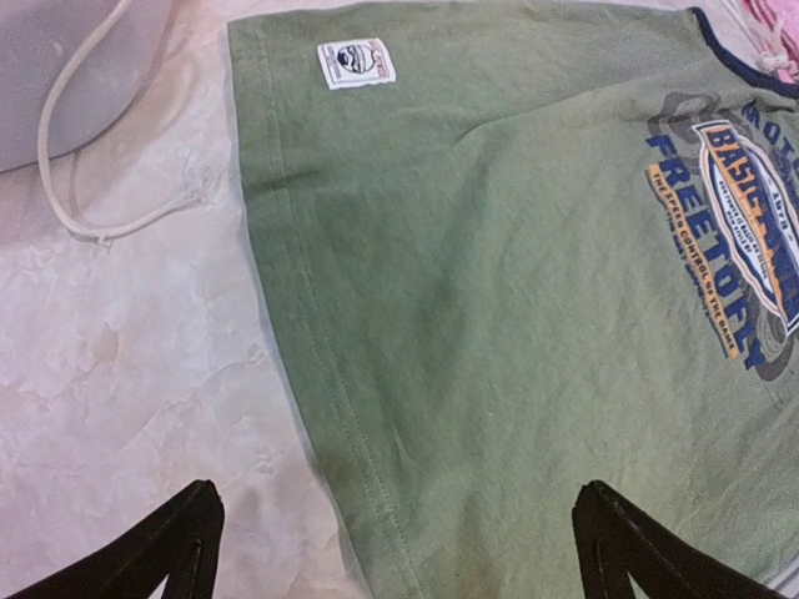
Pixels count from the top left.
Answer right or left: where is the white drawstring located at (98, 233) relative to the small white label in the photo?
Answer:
left
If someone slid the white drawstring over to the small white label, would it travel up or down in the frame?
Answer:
up
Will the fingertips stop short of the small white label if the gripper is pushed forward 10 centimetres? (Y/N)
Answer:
Y
